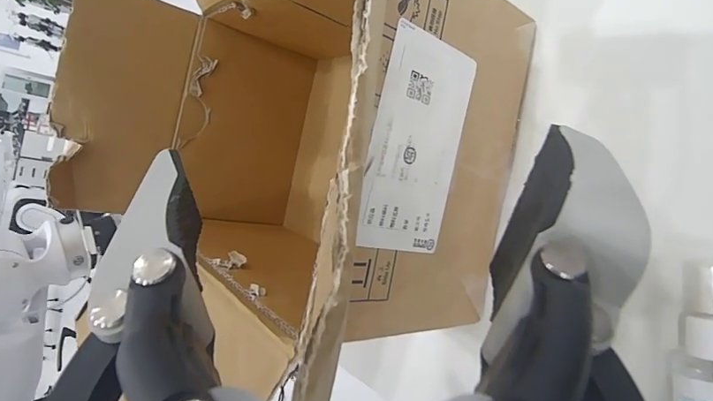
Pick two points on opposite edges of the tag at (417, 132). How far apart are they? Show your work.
Real size ≈ 12.6 cm
Edges: (391, 249), (438, 39)
Apparent size = sqrt((438 - 391)^2 + (249 - 39)^2) = 215 px
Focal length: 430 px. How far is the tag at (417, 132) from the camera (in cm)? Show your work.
Distance = focal length * real size / apparent size = 430 * 12.6 / 215 = 25.2 cm
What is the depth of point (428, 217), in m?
0.26
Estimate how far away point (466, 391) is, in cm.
31.2
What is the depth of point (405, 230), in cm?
25.0
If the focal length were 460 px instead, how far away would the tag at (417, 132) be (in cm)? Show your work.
Distance = focal length * real size / apparent size = 460 * 12.6 / 215 = 27.0 cm
